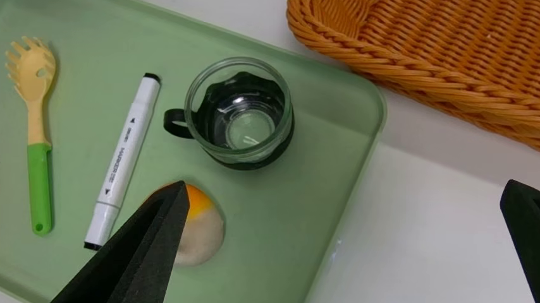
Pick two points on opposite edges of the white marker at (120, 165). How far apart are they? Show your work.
Real size ≈ 15.2 cm
Endpoints: (93, 249), (152, 73)
Size in pixels = √((152 - 93)² + (249 - 73)²) = 186 px
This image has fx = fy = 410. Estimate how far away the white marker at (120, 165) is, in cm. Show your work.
Depth = focal length × real size / size in pixels = 410 × 15.2 / 186 = 33.5 cm
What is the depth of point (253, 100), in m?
0.327
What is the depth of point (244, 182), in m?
0.330
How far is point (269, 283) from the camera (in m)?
0.309
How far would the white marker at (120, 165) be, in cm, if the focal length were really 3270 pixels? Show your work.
Depth = focal length × real size / size in pixels = 3270 × 15.2 / 186 = 267.2 cm
